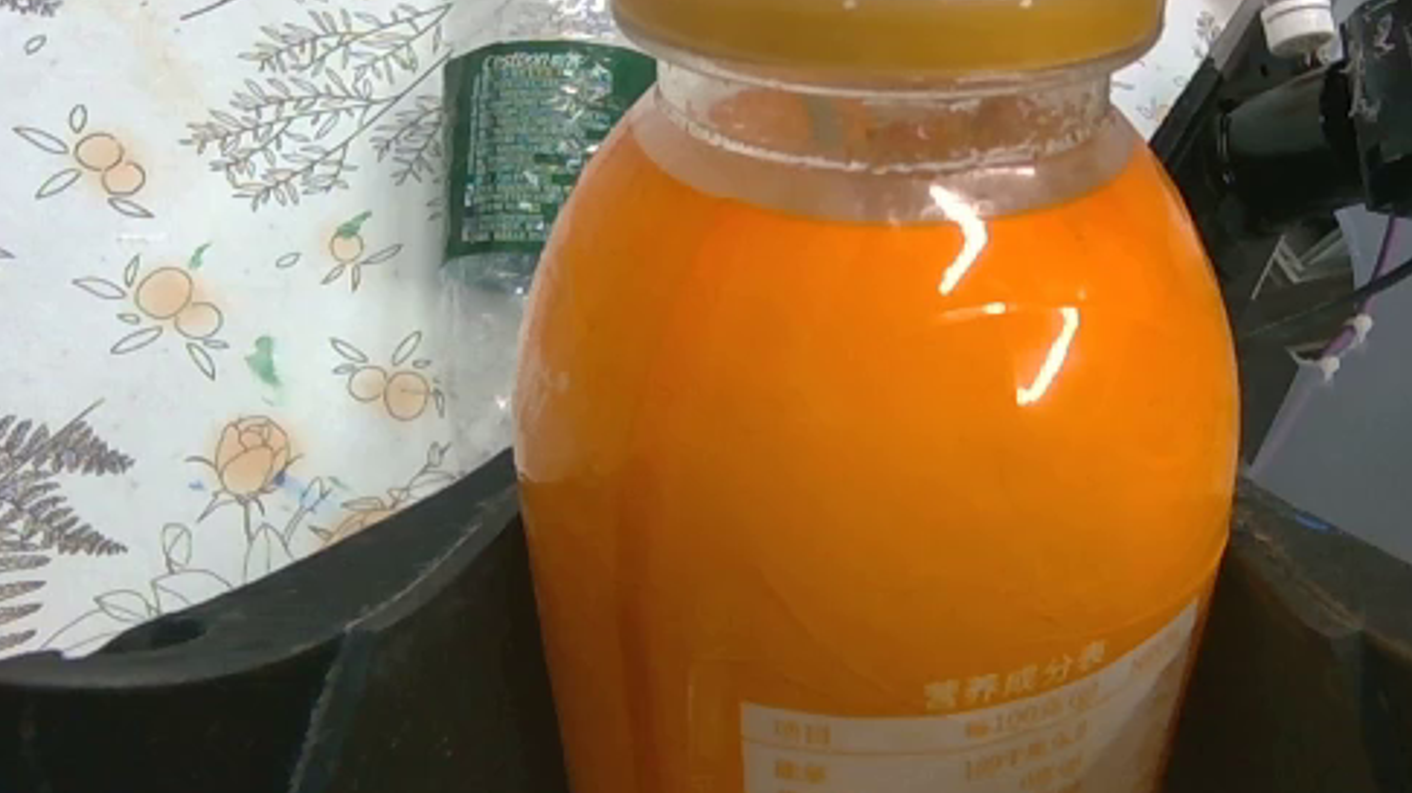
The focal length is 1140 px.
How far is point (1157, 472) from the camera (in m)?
0.082
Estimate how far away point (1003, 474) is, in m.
0.076
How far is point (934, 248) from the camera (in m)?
0.077
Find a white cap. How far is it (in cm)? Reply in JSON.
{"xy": [1297, 24], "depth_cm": 51.8}
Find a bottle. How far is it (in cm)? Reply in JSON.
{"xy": [878, 422], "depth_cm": 7.4}
